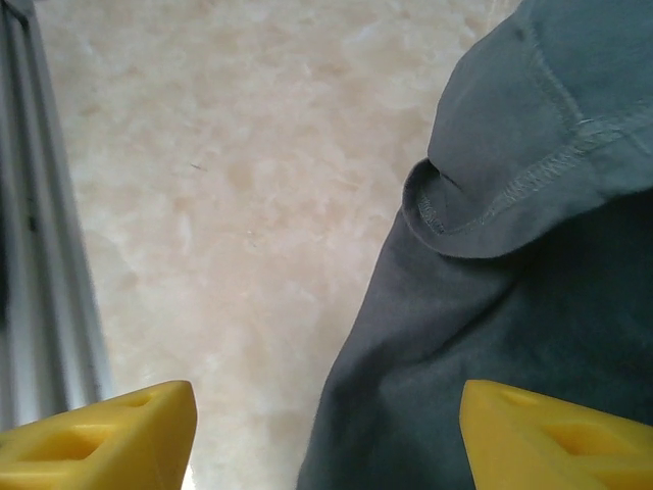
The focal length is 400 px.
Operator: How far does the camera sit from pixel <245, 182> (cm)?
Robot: 23.8 centimeters
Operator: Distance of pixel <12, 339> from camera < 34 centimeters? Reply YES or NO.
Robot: YES
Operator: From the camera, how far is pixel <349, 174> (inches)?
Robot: 9.2 inches
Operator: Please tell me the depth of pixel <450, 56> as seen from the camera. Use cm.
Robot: 28.0 centimeters
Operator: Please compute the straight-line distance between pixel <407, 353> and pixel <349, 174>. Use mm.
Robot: 110 millimeters
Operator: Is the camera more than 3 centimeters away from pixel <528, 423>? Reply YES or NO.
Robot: YES
